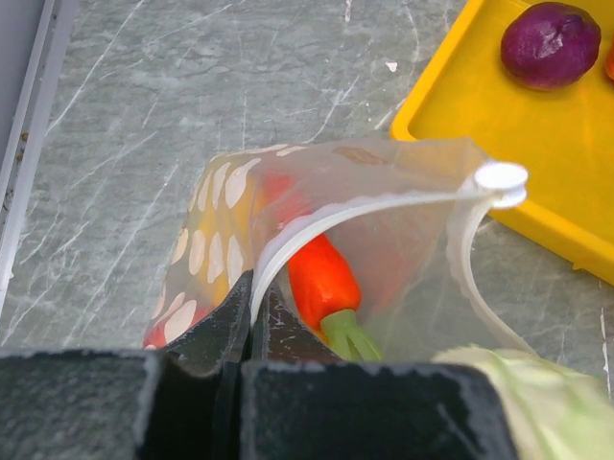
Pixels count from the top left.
The distance from the camera to the surface at (292, 339) is 0.086 m.
Of the surface at (487, 100) and the surface at (122, 413), nearest the camera position is the surface at (122, 413).
The real-world distance between the surface at (81, 315) and the surface at (292, 339) is approximately 0.316 m.
Seen from the camera, the surface at (316, 20) lies at a depth of 0.415 m.
